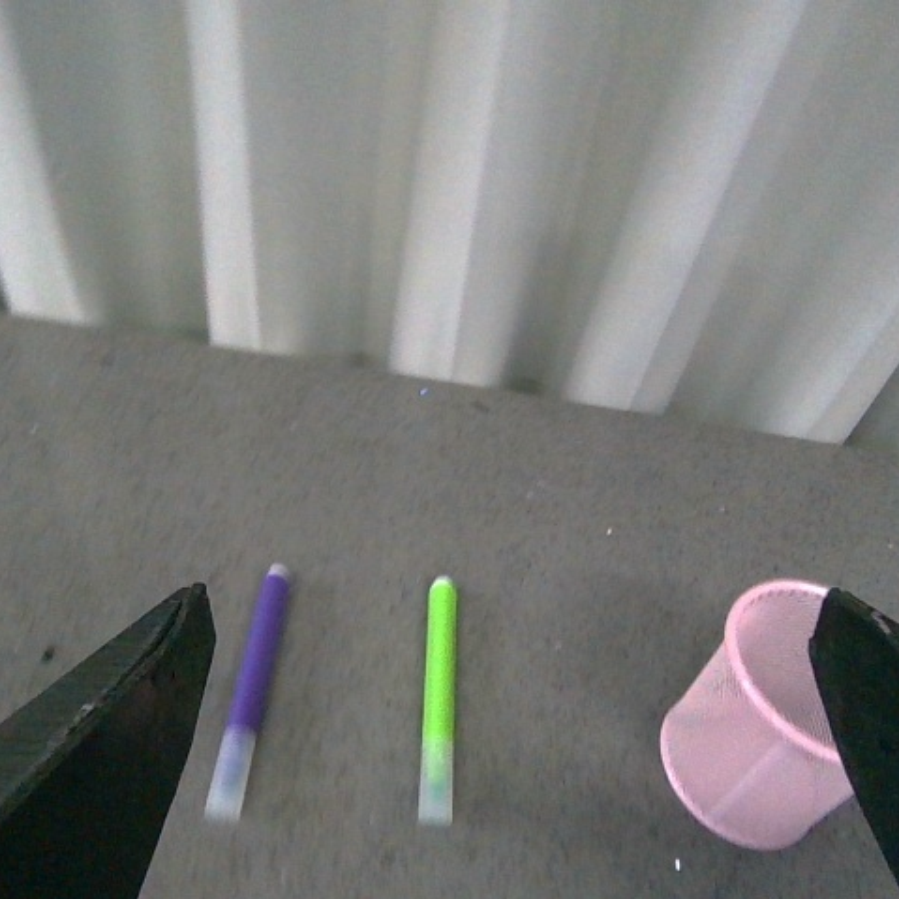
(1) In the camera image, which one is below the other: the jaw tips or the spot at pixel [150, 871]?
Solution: The spot at pixel [150, 871].
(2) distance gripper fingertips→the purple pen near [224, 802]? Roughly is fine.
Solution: ~279 mm.
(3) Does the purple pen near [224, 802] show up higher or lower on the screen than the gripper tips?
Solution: Lower.
